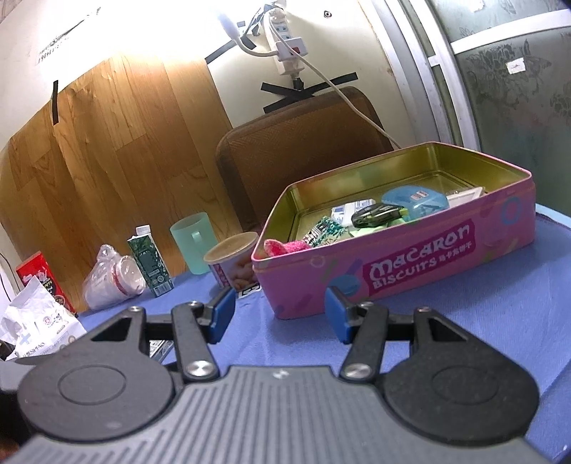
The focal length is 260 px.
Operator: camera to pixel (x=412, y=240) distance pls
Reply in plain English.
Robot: From the viewpoint of this photo, pixel (x=412, y=240) is 19.9 cm away.
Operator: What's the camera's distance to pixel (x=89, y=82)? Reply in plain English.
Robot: The scene depth at pixel (x=89, y=82) is 44.9 cm.
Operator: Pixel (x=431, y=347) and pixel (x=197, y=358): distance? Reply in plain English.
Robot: The direct distance between pixel (x=431, y=347) and pixel (x=197, y=358) works out to 6.5 cm.
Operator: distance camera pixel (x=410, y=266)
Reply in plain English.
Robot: Along the camera's viewing axis, pixel (x=410, y=266) is 20.9 cm out.
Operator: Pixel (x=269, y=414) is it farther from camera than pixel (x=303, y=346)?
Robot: no
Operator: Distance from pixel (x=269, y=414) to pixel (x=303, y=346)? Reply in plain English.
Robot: Measured point to point, pixel (x=303, y=346) and pixel (x=269, y=414) are 18.2 cm apart.
